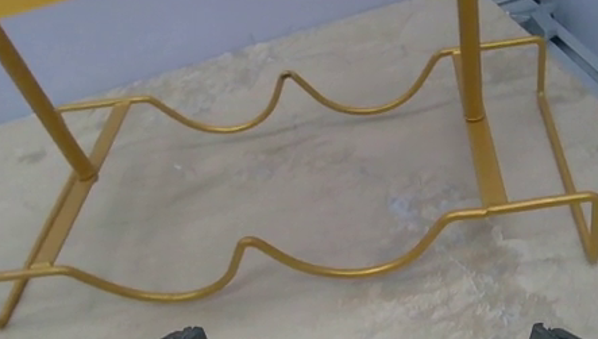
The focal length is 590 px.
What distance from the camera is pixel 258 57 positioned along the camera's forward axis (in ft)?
1.71

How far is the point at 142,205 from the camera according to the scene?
40.9 centimetres

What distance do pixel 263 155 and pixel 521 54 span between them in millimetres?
207

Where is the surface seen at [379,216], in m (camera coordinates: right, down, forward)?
(0.048, 0.028, 0.344)

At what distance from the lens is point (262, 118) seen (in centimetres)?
42.1

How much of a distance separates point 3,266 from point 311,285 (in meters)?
0.21

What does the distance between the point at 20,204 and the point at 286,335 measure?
9.75 inches

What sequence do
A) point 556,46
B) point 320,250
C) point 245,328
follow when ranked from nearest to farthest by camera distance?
point 245,328
point 320,250
point 556,46

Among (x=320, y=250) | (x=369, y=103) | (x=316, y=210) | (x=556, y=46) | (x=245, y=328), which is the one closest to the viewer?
(x=245, y=328)

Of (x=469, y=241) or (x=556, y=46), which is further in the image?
(x=556, y=46)

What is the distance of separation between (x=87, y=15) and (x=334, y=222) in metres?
0.29

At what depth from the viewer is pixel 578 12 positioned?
0.48m

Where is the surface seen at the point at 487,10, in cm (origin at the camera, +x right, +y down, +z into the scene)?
(16.1, -13.6, 49.6)

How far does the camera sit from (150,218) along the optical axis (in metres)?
0.40

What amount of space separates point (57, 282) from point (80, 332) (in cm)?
4.9

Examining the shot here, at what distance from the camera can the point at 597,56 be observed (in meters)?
0.47

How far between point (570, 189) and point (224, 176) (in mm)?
224

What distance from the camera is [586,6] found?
0.47 metres

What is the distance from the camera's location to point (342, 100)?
1.454 feet

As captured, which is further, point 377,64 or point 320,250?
point 377,64

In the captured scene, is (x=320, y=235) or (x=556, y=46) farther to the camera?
(x=556, y=46)

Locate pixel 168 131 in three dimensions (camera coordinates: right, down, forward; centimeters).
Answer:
(-9.8, -2.8, 47.0)

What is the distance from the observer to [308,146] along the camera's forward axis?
0.41 metres
